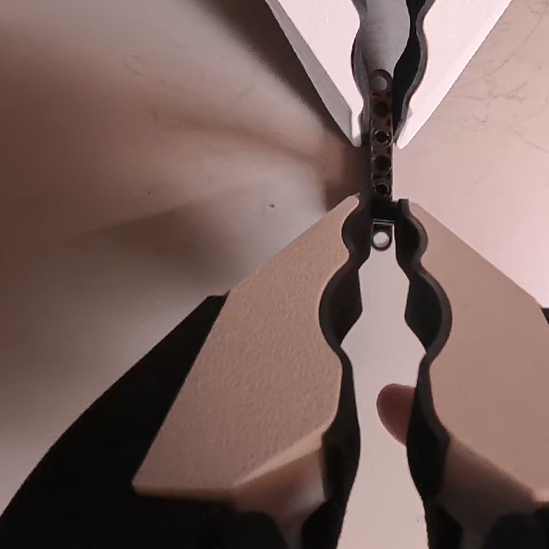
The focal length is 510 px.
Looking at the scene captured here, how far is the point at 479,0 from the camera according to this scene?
0.356 feet

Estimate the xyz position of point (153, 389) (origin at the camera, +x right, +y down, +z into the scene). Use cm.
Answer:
(-1.6, 1.7, 8.4)

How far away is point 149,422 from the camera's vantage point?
0.08m

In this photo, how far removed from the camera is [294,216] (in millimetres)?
176

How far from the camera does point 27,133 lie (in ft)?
0.59

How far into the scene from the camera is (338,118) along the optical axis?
152 mm

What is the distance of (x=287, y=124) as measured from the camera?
168 millimetres

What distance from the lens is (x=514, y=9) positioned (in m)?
0.15

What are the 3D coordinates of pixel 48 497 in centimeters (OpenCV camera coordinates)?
(-2.6, 2.7, 7.2)

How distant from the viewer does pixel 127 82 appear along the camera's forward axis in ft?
0.57

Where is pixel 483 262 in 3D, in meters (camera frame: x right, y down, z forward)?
(0.044, -0.003, 0.099)

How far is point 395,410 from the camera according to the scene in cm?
14.1
